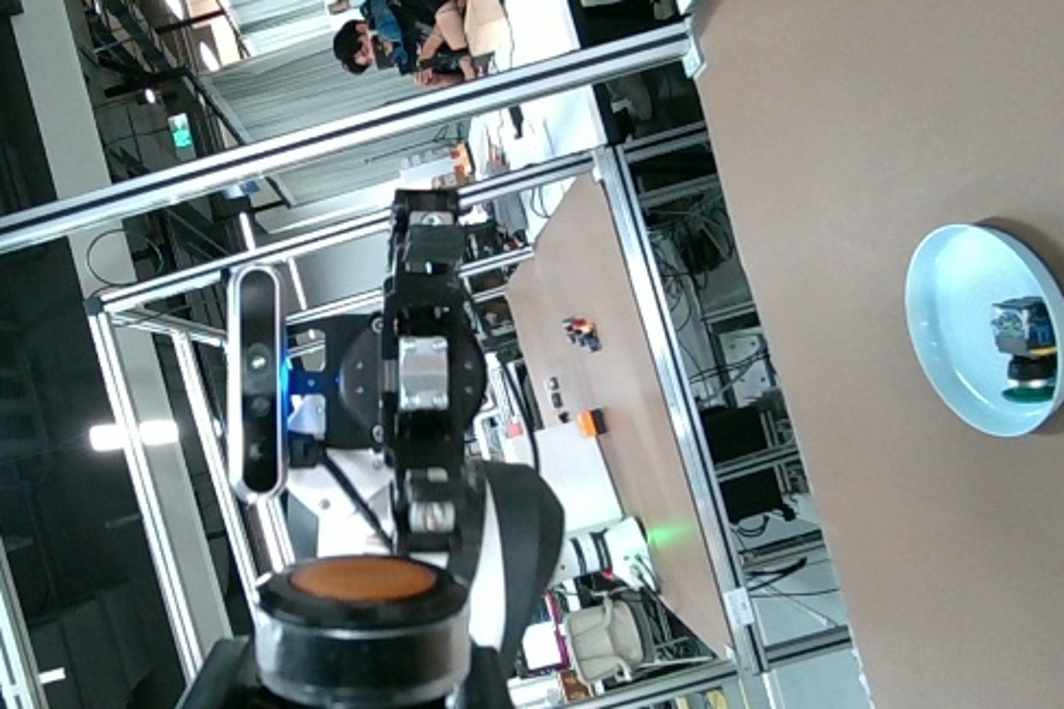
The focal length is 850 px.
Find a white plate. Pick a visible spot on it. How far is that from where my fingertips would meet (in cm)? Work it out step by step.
Where the fingertips would meet: at (361, 692), depth ≈ 16.4 cm
White plate: at (966, 267), depth ≈ 71.0 cm
Ahead = object depth − fingertip depth = 71.0 − 16.4 = 54.6 cm
Right of the fingertips ≈ 47.7 cm
Down from the fingertips ≈ -16.0 cm
Straight-line distance = √(ahead² + right² + down²) = √(54.6² + 47.7² + (-16.0)²) = 74.2 cm
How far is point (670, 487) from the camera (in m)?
2.023
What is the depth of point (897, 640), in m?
1.043
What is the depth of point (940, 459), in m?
0.844
